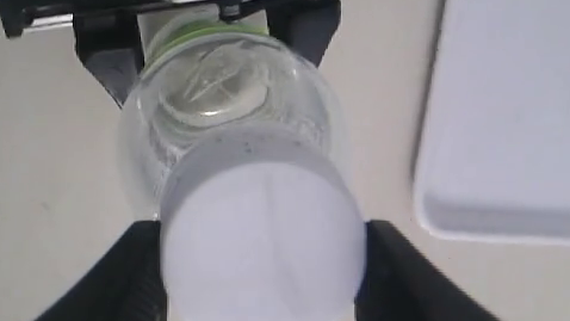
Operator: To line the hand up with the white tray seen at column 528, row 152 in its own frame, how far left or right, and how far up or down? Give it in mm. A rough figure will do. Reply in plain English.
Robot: It's 195 millimetres right and 106 millimetres down in the gripper's frame.
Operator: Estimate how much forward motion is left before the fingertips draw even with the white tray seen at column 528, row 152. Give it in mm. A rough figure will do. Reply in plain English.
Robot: Something like 277 millimetres.
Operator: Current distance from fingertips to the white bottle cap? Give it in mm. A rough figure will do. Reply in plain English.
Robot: It measures 21 millimetres.
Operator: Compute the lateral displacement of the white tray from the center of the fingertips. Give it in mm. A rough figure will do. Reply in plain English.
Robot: 195 millimetres right, approximately.
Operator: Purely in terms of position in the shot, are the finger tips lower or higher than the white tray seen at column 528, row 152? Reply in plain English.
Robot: The finger tips are lower in the shot.
